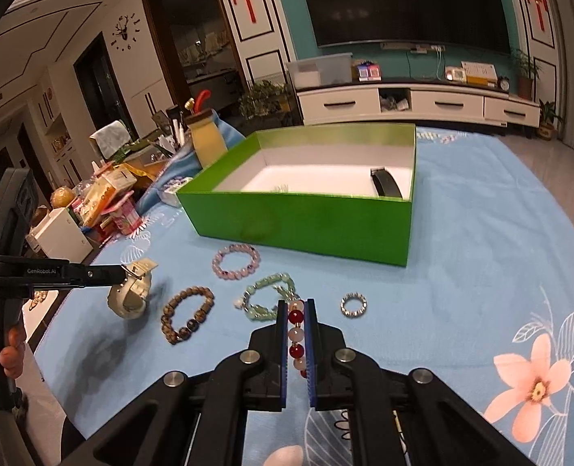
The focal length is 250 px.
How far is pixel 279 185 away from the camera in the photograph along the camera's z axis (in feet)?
1.291

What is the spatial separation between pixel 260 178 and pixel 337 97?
1.543m

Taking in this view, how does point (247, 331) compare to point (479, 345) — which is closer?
point (479, 345)

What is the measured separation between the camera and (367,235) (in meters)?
0.209

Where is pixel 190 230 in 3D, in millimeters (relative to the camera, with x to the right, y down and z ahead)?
(-147, -5, 361)

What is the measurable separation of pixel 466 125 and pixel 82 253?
227.4 centimetres

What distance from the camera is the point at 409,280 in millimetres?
201

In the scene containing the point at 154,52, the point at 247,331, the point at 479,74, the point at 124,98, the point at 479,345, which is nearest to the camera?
the point at 479,345

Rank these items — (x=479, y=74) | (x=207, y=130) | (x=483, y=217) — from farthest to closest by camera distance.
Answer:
(x=479, y=74) > (x=207, y=130) > (x=483, y=217)

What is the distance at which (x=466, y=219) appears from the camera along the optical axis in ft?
0.772

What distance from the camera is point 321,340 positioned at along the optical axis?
83 mm

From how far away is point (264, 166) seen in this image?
0.460 meters

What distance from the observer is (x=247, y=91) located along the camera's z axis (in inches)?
81.55

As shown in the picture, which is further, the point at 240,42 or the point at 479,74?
the point at 240,42

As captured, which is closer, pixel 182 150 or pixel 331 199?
pixel 331 199

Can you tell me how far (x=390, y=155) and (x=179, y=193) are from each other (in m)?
0.304

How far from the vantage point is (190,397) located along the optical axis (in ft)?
0.188

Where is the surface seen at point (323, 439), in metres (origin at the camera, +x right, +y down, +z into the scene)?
(0.022, 0.134, 0.121)

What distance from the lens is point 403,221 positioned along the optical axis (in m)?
0.182

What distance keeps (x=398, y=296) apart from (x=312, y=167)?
28.3 centimetres

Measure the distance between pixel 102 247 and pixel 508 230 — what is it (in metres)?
0.674

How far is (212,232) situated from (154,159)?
0.377 m

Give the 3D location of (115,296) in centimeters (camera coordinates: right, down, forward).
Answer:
(-17.1, 6.0, 20.1)
